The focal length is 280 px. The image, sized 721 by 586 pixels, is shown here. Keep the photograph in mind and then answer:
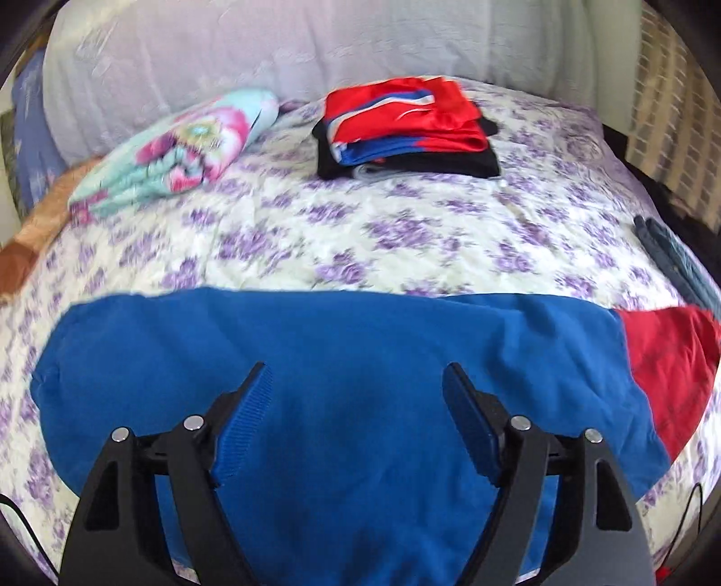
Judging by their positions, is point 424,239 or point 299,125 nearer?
point 424,239

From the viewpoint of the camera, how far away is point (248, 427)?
8.4 centimetres

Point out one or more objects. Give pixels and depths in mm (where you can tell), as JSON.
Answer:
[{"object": "floral pillow", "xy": [180, 149], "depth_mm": 321}, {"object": "white headboard", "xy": [271, 45]}, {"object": "purple floral cover", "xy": [361, 235], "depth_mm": 272}]

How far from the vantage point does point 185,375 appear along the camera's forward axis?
13.3 centimetres

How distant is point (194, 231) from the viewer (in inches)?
10.76

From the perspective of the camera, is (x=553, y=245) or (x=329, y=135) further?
(x=329, y=135)

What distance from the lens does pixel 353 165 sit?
349mm

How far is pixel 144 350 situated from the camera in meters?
0.129

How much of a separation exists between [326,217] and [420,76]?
0.573 meters

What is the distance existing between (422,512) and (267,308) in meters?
0.146

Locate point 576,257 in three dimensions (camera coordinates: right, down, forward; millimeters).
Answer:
(252, -46, 243)

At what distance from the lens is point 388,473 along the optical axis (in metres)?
0.113

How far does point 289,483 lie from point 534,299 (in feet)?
0.625

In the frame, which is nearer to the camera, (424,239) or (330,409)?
(330,409)

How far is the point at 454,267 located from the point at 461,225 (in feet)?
0.235

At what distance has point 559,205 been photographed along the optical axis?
331mm

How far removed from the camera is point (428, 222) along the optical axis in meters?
0.279

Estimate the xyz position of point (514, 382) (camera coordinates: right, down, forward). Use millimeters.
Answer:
(91, 49, 136)
